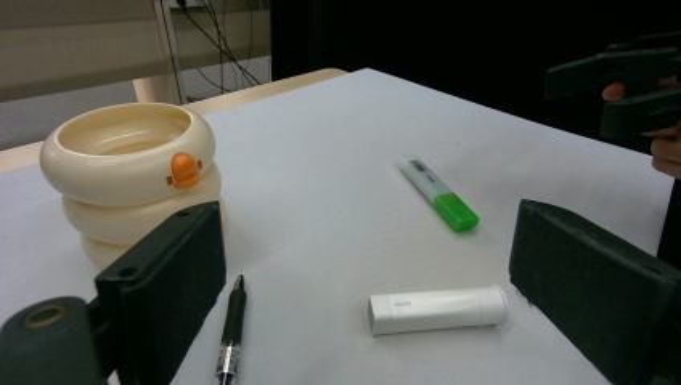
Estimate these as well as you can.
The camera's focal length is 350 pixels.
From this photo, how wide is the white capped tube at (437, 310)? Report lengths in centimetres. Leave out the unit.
2.4
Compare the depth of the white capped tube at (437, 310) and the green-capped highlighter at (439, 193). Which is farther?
green-capped highlighter
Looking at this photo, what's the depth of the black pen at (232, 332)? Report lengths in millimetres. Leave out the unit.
209
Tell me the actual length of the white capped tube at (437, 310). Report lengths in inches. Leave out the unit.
3.6
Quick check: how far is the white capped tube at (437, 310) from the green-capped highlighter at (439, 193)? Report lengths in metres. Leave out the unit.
0.134
